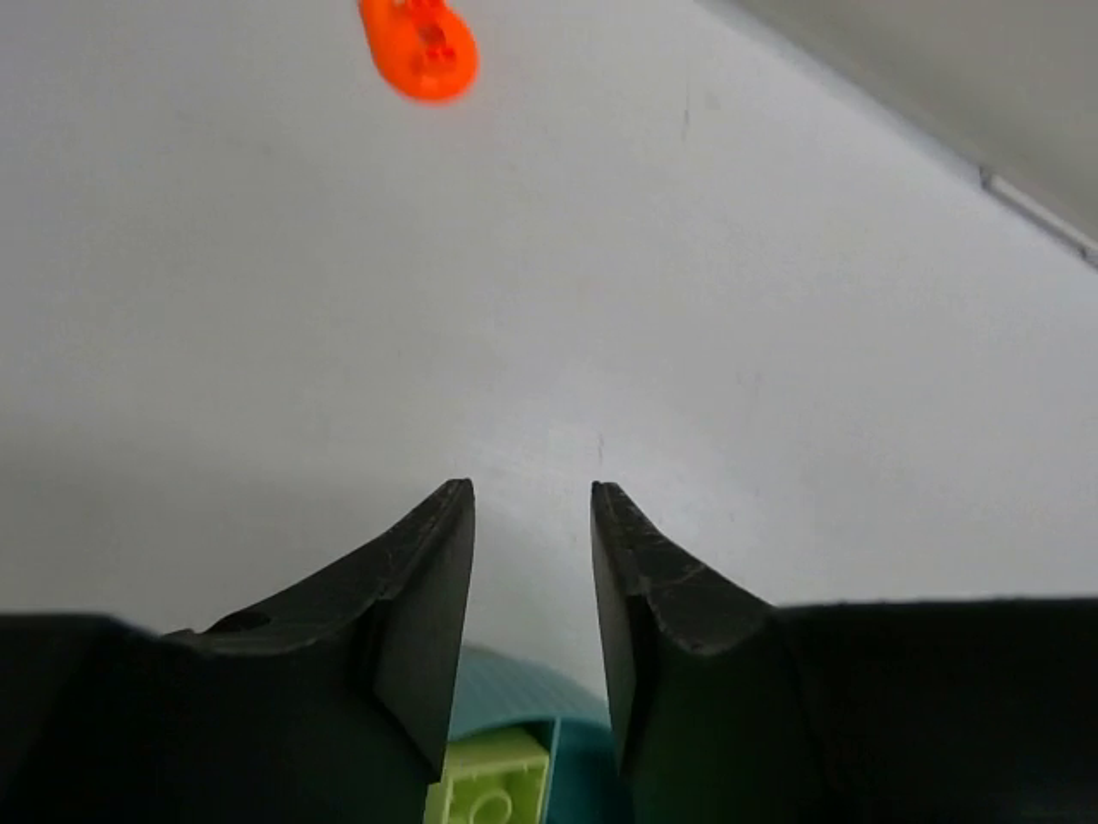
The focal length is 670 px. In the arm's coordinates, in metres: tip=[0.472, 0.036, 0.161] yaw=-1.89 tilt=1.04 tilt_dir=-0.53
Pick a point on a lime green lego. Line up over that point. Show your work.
Lime green lego: at (493, 771)
Where the gripper would land: (422, 497)
Offset right in the image ≈ 0.009 m
Offset up in the image ≈ -0.082 m
Image right, in the arm's axes = (cos(yaw), sin(yaw)) = (cos(-1.89), sin(-1.89)) = (-0.314, -0.949)
Image up, in the arm's axes = (-sin(yaw), cos(yaw)) = (0.949, -0.314)
Move = offset right × image right + offset up × image up = 0.009 × (-0.314, -0.949) + (-0.082) × (0.949, -0.314) = (-0.081, 0.017) m
Goal = tip + move = (0.472, 0.036) + (-0.081, 0.017) = (0.391, 0.053) m
Distance to move = √((-0.081)² + 0.017²) = 0.083 m
Lined up already (within 0.02 m)? 0.083 ≥ 0.02, so no
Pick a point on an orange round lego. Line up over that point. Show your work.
Orange round lego: at (421, 43)
Where the gripper would land: (422, 497)
Offset right in the image ≈ -0.008 m
Offset up in the image ≈ 0.195 m
Image right, in the arm's axes = (cos(yaw), sin(yaw)) = (cos(-1.89), sin(-1.89)) = (-0.314, -0.949)
Image up, in the arm's axes = (-sin(yaw), cos(yaw)) = (0.949, -0.314)
Move = offset right × image right + offset up × image up = -0.008 × (-0.314, -0.949) + 0.195 × (0.949, -0.314) = (0.188, -0.054) m
Goal = tip + move = (0.472, 0.036) + (0.188, -0.054) = (0.660, -0.018) m
Distance to move = √(0.188² + (-0.054)²) = 0.196 m
Lined up already (within 0.02 m)? 0.196 ≥ 0.02, so no
